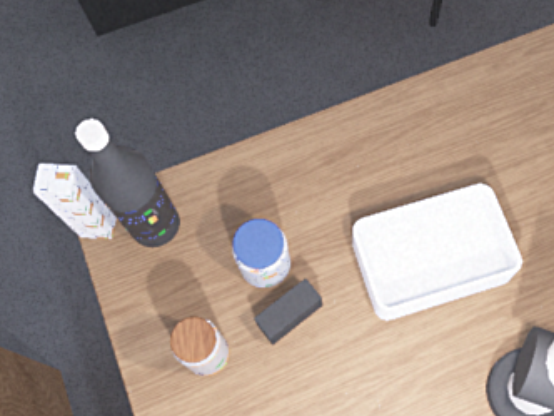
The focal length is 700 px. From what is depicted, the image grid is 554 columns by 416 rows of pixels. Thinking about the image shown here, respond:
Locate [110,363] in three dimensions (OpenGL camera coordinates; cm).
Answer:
(-43.4, -40.9, -189.9)

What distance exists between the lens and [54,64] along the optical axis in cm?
225.0

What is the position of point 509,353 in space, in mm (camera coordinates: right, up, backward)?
(317, -198, -937)

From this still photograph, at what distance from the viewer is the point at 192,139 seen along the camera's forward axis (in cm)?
212.0

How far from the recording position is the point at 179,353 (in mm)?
891

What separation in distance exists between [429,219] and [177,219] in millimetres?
377

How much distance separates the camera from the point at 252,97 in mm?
2156

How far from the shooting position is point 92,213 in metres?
0.991

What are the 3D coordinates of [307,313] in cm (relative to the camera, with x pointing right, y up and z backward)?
(4.4, -14.7, -98.5)

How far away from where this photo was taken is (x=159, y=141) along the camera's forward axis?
2126 millimetres

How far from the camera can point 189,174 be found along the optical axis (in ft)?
3.631

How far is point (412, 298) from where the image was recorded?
3.298 ft

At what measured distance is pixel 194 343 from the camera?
894mm
